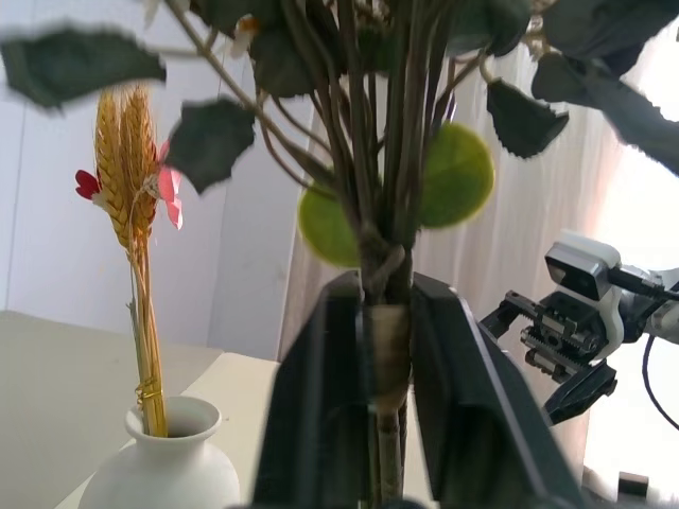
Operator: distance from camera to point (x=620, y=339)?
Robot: The distance from the camera to point (x=620, y=339) is 12.2 in.
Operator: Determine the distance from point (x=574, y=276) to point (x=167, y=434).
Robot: Between point (x=574, y=276) and point (x=167, y=434), the distance is 11.3 in.
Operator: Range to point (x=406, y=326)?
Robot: Point (x=406, y=326) has a depth from the camera of 3.4 in.
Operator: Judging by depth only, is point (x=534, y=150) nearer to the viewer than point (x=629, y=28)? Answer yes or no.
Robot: no
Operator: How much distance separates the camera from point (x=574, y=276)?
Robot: The depth of point (x=574, y=276) is 11.9 in.
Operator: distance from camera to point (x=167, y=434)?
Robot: From the lens, point (x=167, y=434) is about 8.6 in away.
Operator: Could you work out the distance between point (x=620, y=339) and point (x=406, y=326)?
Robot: A string stretched from point (x=620, y=339) to point (x=406, y=326) would measure 11.8 in.
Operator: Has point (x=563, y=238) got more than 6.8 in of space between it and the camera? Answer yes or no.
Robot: yes
